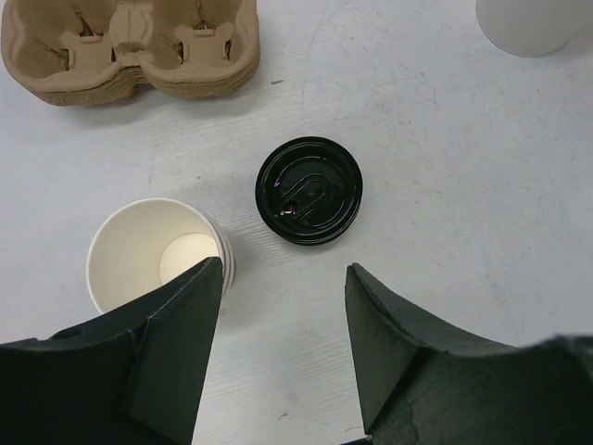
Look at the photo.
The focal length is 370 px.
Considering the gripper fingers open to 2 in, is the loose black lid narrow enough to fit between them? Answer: no
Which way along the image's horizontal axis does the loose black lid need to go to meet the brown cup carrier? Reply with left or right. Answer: left
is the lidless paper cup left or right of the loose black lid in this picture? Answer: left
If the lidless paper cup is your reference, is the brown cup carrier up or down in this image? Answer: up
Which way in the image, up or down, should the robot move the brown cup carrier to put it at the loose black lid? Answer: down
